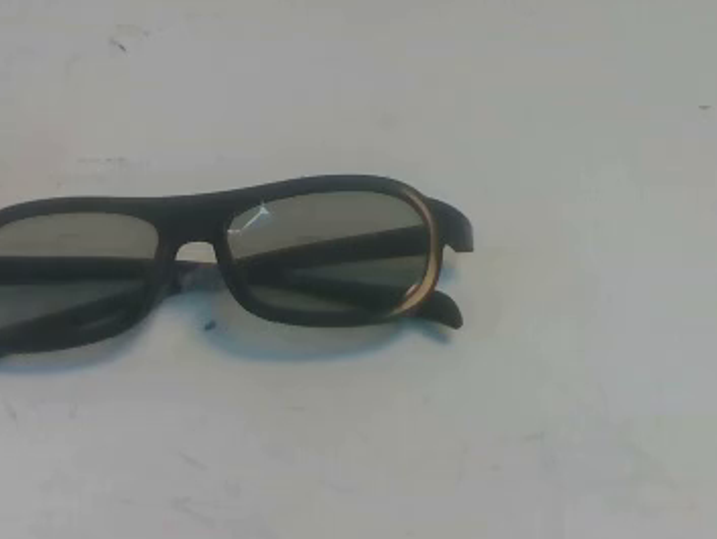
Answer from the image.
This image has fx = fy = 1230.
depth reading for the point at column 313, row 1 (centimeters): 51.3
the point at column 198, row 322 camera range (centimeters): 35.9
the point at column 279, row 45 camera range (centimeters): 48.6
dist the point at column 198, row 322 to the point at column 279, row 45 (centimeters): 16.3
viewer distance to the point at column 74, row 98 (centimeters): 46.6
the point at column 198, row 361 distance to camera (centimeters): 34.6
